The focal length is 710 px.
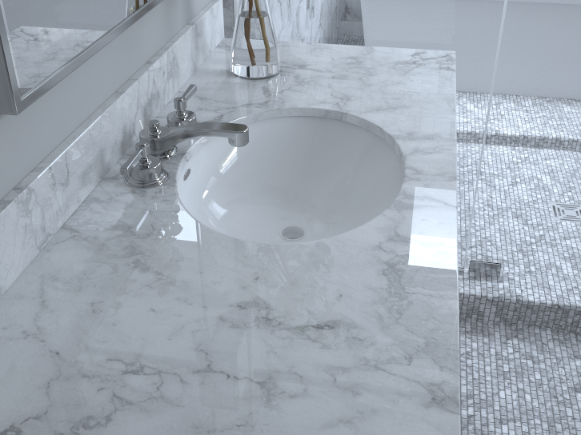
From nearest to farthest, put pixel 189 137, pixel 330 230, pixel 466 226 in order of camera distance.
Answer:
pixel 189 137, pixel 330 230, pixel 466 226

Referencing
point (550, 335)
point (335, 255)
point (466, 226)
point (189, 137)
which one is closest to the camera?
point (335, 255)

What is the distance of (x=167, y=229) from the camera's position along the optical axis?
1.12 m

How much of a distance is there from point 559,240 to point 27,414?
137 inches

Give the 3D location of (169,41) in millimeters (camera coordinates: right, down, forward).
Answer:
(-269, -392, 1571)

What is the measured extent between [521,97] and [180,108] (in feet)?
12.5

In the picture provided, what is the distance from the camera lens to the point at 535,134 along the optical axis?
4.36 meters

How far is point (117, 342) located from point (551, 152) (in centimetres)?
390

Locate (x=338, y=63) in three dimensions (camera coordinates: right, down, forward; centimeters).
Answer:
(12, -38, 176)

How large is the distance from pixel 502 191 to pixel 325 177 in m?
2.87

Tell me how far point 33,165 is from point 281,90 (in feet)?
2.27

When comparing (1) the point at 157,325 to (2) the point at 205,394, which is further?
(1) the point at 157,325

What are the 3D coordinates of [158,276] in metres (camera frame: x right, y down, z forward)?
(-0.19, 0.08, 1.02)

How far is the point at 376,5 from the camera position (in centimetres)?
506

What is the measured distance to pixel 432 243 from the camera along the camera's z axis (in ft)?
3.56

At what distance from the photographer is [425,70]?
1716 mm

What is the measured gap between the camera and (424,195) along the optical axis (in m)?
1.21

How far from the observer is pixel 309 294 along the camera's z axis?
98cm

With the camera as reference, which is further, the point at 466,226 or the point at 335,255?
the point at 466,226

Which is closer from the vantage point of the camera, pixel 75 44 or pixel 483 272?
pixel 75 44

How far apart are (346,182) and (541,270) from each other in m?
2.60

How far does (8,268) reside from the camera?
0.98 m

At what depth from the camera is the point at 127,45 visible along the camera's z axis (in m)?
1.36
